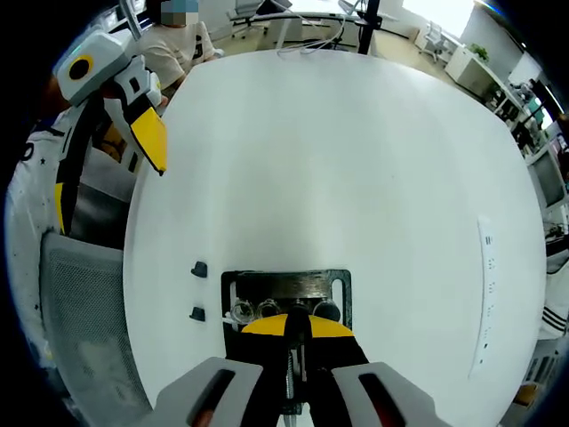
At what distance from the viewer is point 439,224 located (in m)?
0.205

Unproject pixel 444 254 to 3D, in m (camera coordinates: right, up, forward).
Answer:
(0.207, -0.041, 0.195)

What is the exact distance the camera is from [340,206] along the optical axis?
0.212 meters

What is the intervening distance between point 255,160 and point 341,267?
0.166 meters

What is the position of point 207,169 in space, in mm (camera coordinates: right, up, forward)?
(-114, 75, 228)

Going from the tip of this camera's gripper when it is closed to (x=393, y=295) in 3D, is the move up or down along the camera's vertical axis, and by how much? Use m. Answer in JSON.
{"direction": "down", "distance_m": 0.020}

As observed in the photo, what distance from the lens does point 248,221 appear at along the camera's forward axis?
210 mm

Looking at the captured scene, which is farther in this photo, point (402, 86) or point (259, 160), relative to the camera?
point (402, 86)

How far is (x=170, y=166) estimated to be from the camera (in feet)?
0.763

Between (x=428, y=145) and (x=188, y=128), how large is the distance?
16.01 inches

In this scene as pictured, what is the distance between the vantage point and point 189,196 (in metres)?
0.219

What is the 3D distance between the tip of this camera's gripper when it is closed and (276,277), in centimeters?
3.7

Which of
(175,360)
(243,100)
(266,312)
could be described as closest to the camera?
(266,312)

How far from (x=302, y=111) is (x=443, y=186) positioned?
0.247 metres

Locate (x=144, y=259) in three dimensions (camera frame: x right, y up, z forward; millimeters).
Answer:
(-205, -47, 200)

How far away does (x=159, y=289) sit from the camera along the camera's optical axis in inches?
7.49

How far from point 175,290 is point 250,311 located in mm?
124

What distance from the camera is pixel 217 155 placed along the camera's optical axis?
23.3cm

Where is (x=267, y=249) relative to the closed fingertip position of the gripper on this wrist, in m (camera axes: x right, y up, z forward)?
(-0.031, 0.035, 0.076)

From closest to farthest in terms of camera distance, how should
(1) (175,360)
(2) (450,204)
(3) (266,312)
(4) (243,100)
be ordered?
(3) (266,312) < (1) (175,360) < (2) (450,204) < (4) (243,100)

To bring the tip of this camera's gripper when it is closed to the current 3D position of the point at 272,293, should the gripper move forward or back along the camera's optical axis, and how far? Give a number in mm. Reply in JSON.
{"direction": "forward", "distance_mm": 21}

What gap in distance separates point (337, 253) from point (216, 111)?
288mm

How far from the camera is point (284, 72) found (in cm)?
28.2

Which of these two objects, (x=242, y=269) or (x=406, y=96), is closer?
(x=242, y=269)

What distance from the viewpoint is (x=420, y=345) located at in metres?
0.166

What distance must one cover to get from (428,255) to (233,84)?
43.3cm
